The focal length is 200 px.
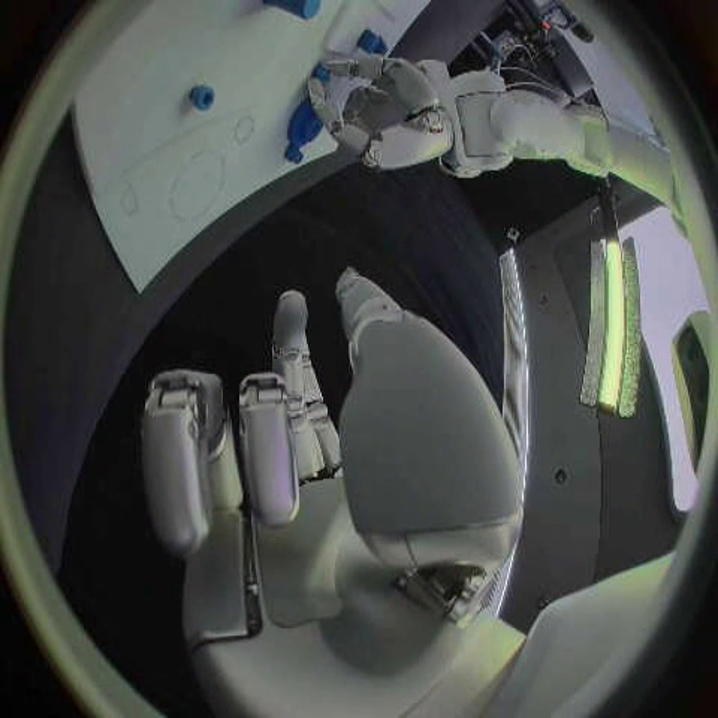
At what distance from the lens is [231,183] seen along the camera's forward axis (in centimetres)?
16.9

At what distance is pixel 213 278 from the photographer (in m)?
0.244

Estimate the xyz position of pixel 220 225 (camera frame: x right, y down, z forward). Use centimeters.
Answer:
(-17.8, -14.0, 20.8)

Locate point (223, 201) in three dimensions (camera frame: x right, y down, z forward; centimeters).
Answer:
(-15.5, -14.7, 17.8)

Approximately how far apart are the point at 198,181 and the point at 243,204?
0.101 m

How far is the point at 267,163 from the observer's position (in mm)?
199

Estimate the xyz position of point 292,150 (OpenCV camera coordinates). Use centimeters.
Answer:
(-8.4, -22.2, 20.6)

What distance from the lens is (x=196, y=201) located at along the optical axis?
13.9 centimetres

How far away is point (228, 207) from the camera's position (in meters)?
0.193

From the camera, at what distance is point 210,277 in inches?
9.47

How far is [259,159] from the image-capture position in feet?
0.592

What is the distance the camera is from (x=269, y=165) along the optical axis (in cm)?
20.6

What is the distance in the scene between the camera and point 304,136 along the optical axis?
195mm
